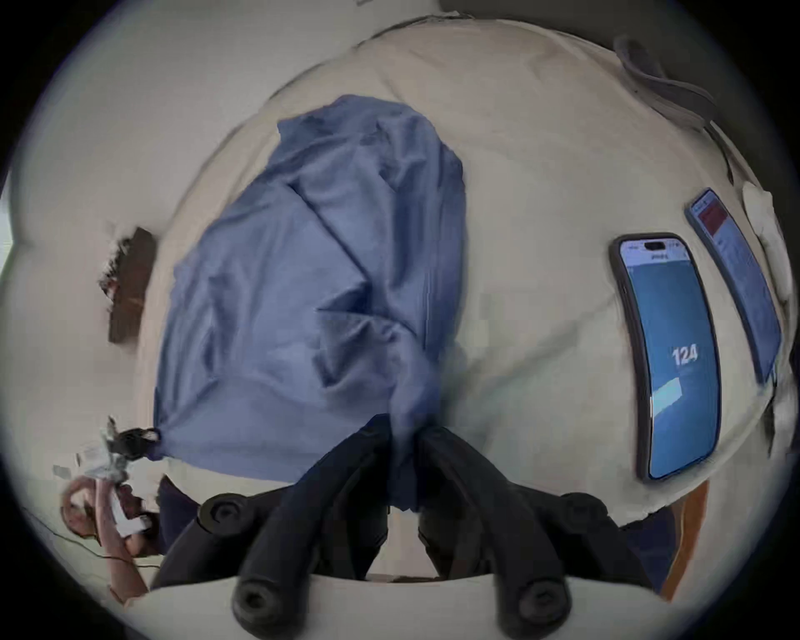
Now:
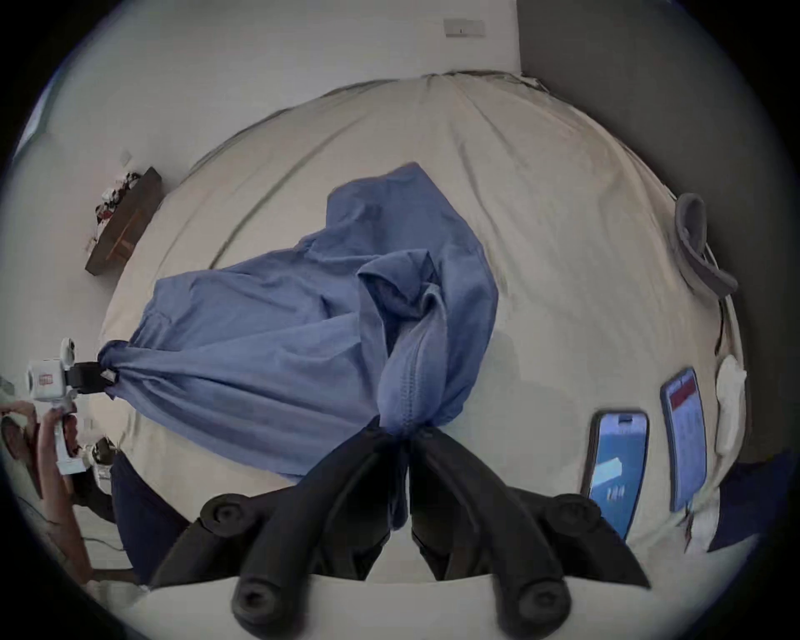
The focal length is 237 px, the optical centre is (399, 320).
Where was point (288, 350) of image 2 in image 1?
[258, 292]
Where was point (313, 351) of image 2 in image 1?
[276, 282]
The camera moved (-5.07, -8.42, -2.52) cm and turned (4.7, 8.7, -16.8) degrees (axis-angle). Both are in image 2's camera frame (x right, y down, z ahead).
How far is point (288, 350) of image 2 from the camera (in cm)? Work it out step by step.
In image 1: (258, 292)
Lens distortion: too large to triangulate
Depth by eye ≈ 21.4 cm
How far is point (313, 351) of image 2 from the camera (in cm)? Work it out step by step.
In image 1: (276, 282)
Lens distortion: too large to triangulate
Depth by eye ≈ 21.0 cm
